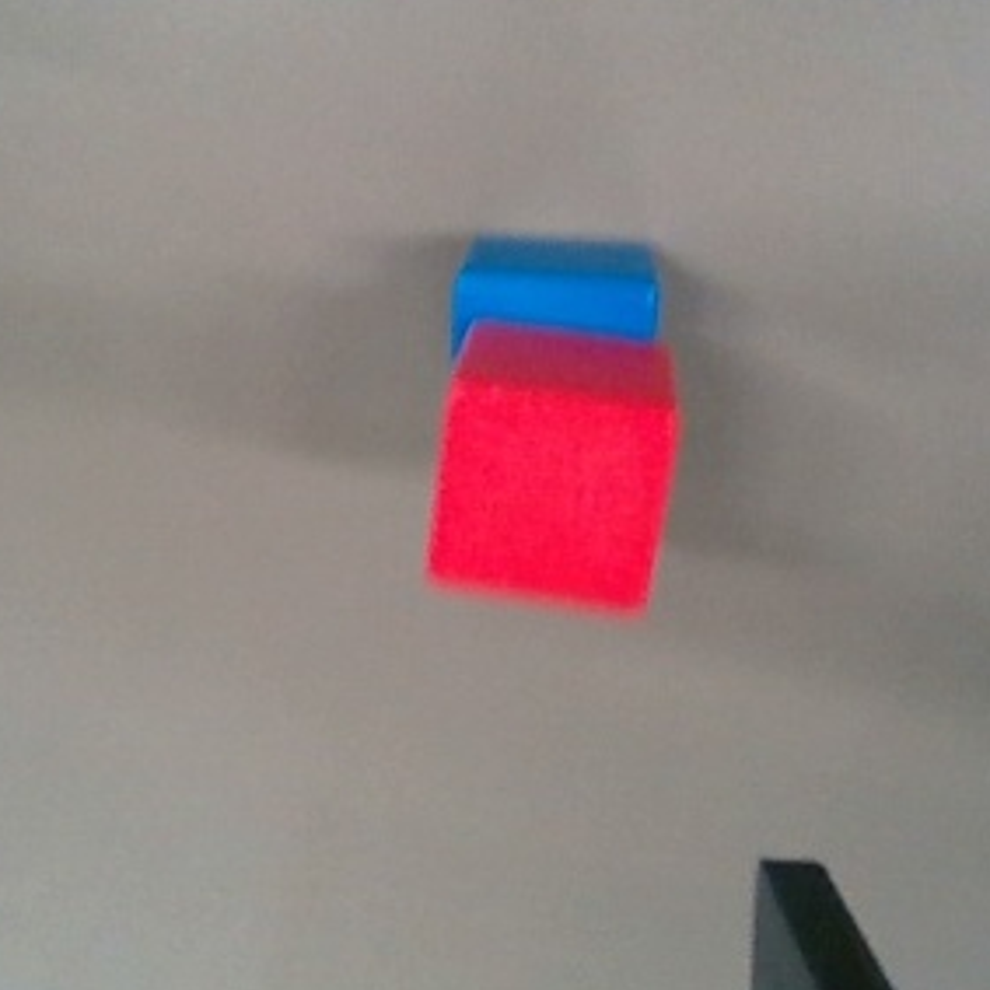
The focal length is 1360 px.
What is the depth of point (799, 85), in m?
0.352
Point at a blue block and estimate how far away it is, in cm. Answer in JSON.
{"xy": [561, 292], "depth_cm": 32.9}
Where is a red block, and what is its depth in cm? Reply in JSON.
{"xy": [554, 463], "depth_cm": 27.5}
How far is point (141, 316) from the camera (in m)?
0.390
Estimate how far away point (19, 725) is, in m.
0.438
